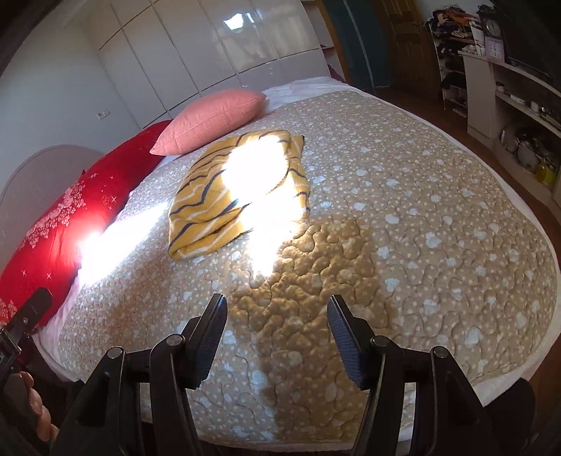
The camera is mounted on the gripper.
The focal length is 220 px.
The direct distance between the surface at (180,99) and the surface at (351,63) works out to 2.50 meters.
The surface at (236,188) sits 0.24 meters from the camera.
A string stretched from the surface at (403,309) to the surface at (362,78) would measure 3.66 meters.
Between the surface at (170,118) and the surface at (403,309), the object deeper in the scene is the surface at (170,118).
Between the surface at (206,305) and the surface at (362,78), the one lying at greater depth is the surface at (362,78).
